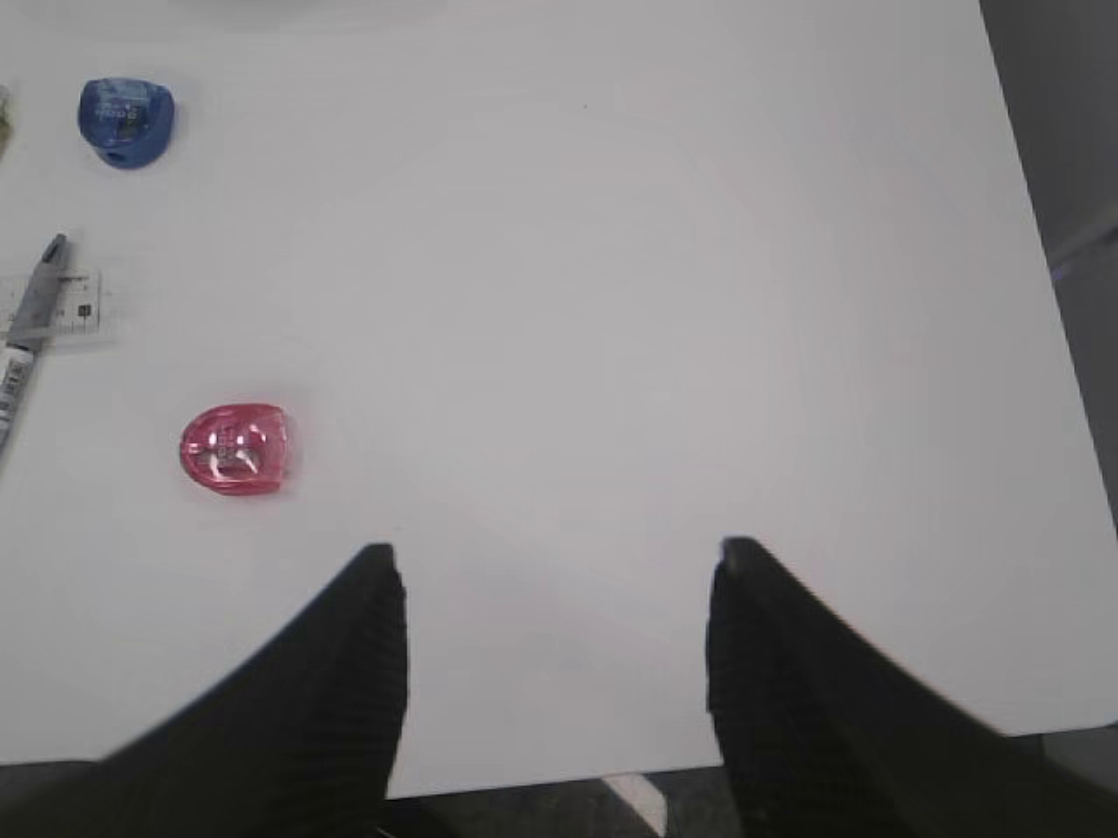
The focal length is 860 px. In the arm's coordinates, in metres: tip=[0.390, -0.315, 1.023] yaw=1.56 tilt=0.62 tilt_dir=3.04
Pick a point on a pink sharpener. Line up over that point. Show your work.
Pink sharpener: pixel (236, 451)
Spot straight below the gripper: (504, 556)
Error right in the image ~ -0.110 m
Error up in the image ~ 0.044 m
Image right, in the arm's axes = (cos(yaw), sin(yaw)) = (cos(1.56), sin(1.56)) = (0.011, 1.000)
Image up, in the arm's axes = (-sin(yaw), cos(yaw)) = (-1.000, 0.011)
Move = error right * image right + error up * image up = -0.110 * (0.011, 1.000) + 0.044 * (-1.000, 0.011) = (-0.045, -0.110) m
New position = tip + move = (0.390, -0.315) + (-0.045, -0.110) = (0.345, -0.425) m
Distance to move = sqrt((-0.045)**2 + (-0.110)**2) = 0.119 m
Lined up before the move (within 0.02 m)? 0.119 >= 0.02, so no
